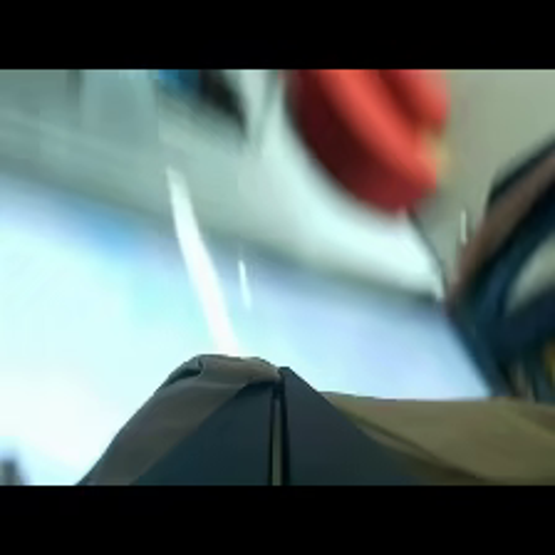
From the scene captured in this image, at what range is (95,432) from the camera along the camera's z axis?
28.52 inches
